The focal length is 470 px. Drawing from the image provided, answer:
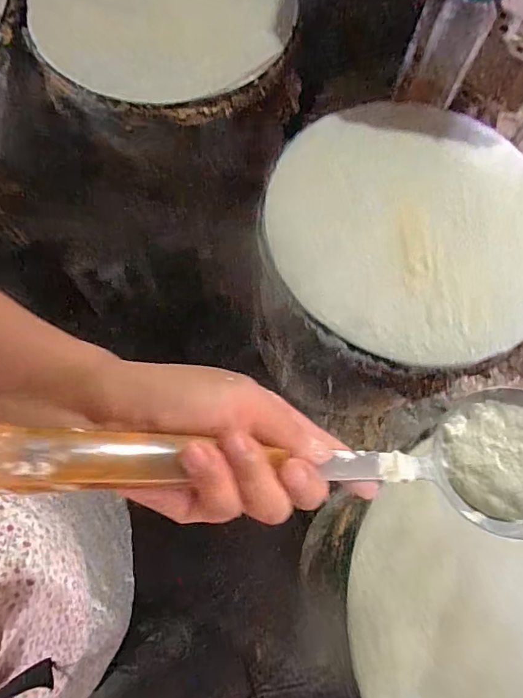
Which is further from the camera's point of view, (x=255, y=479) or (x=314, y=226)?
(x=314, y=226)

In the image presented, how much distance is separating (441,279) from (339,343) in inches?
5.87

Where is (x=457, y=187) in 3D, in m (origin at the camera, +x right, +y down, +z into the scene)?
(0.246, -0.204, 0.586)

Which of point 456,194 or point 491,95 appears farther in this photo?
point 491,95

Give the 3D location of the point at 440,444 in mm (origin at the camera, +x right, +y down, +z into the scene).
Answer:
(126, 67, 330)

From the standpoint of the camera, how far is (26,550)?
1.340 ft

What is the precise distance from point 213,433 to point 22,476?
8.2cm

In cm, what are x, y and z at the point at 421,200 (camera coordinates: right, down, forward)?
(19.9, -18.5, 58.0)

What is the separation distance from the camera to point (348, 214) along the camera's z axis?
58.4cm

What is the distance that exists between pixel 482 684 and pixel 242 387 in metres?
0.391

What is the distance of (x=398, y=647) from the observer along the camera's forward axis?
43.8cm

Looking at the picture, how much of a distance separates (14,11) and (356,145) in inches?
22.14

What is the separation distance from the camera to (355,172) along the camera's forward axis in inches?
23.63

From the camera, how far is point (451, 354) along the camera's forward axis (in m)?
0.537

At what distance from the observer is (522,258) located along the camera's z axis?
0.581 metres

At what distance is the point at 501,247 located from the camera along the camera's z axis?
582 mm

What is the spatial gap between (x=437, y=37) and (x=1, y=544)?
0.911 meters

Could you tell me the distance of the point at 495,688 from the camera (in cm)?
41.9

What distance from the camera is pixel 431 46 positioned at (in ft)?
2.548

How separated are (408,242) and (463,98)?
510 millimetres

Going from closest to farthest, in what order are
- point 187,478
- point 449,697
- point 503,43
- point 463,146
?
point 187,478, point 449,697, point 463,146, point 503,43

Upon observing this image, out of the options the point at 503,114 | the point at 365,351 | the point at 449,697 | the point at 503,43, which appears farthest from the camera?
the point at 503,114

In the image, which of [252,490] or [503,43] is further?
[503,43]
